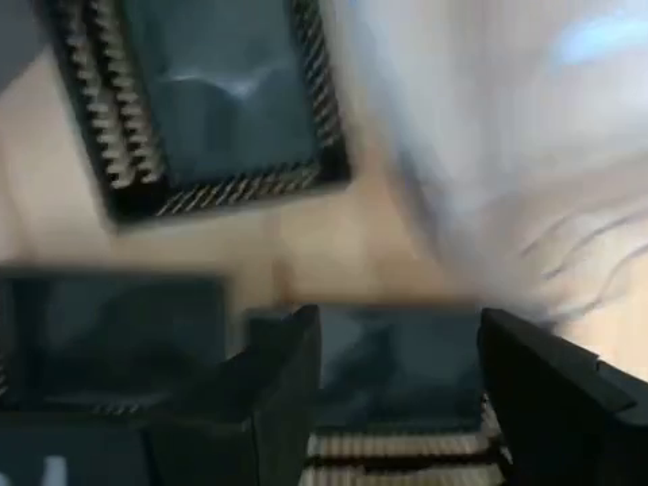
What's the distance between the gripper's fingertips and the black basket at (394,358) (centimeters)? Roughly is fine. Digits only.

15

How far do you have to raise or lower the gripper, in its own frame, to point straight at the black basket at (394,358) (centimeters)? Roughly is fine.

down by 10

